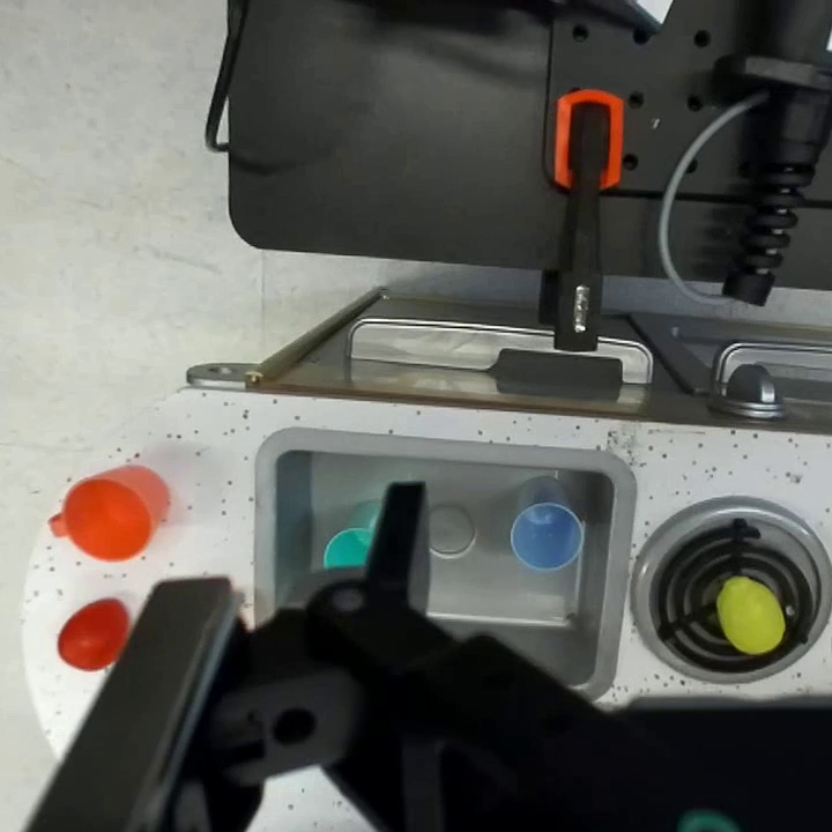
Prompt: Approaching the orange cup at (x=114, y=506) to sweep it apart from the blue cup at (x=546, y=539): come at it from the left or right, in camera terms?
Response: right

Prompt: To have a horizontal scan of the image reach the yellow lemon only after the orange cup at (x=114, y=506), should it begin at the left or right edge?
Response: left

Prompt: If a scanner swept across the photo starting from its right edge, which would it reach first, the blue cup at (x=546, y=539) or the yellow lemon?
Response: the yellow lemon

